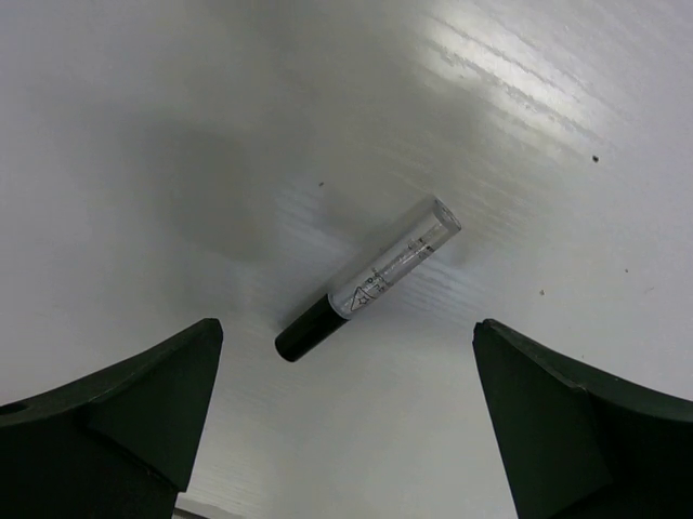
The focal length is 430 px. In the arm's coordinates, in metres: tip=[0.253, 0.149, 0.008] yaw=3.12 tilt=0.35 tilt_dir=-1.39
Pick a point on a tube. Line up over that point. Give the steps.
Tube: at (429, 224)
Spot straight below the gripper: (349, 301)
Error right in the image ≈ 0.027 m
Error up in the image ≈ 0.032 m
Image right, in the arm's axes = (cos(yaw), sin(yaw)) = (cos(3.12), sin(3.12)) = (-1.000, 0.022)
Image up, in the arm's axes = (-sin(yaw), cos(yaw)) = (-0.022, -1.000)
Move = error right × image right + error up × image up = 0.027 × (-1.000, 0.022) + 0.032 × (-0.022, -1.000) = (-0.028, -0.031) m
Target = tip + move = (0.253, 0.149) + (-0.028, -0.031) = (0.225, 0.118) m
Distance to move = √((-0.028)² + (-0.031)²) = 0.042 m
Lined up before the move (within 0.02 m)? 0.042 ≥ 0.02, so no
